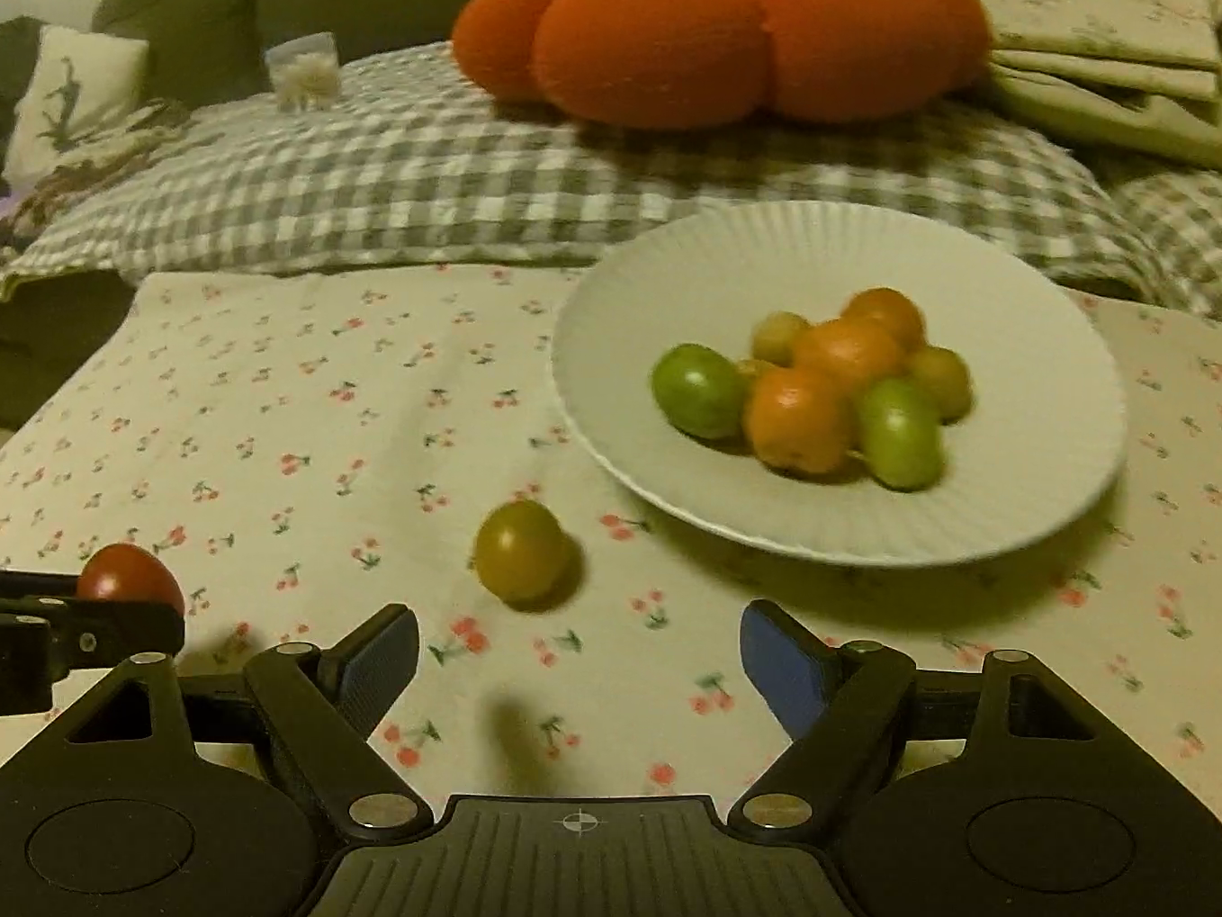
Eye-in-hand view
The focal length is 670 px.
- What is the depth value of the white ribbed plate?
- about 187 mm
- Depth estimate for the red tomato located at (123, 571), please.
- about 166 mm
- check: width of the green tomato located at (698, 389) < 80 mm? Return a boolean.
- true
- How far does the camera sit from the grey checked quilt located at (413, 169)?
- about 380 mm
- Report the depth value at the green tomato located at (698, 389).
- about 209 mm
